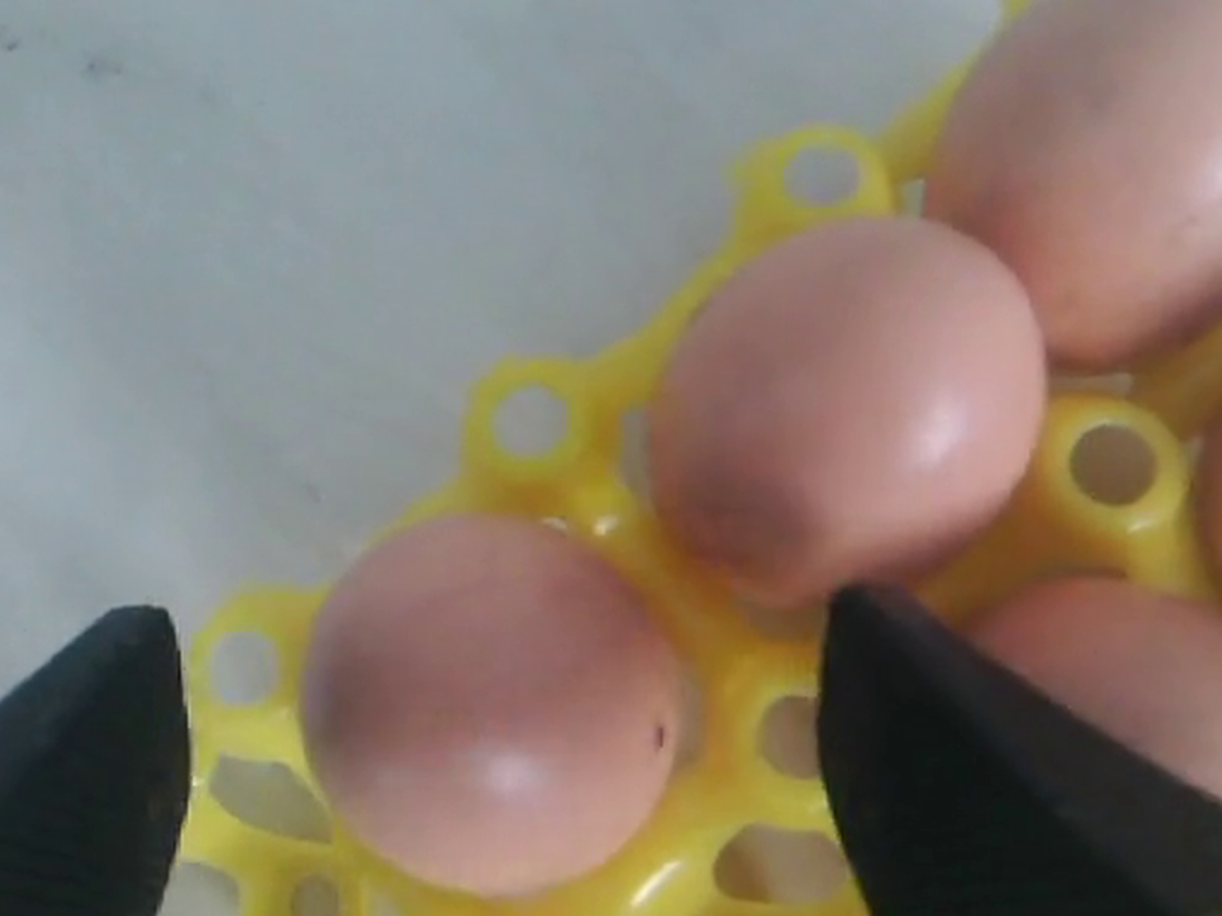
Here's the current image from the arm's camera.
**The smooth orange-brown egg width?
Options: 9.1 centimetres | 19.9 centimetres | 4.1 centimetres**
4.1 centimetres

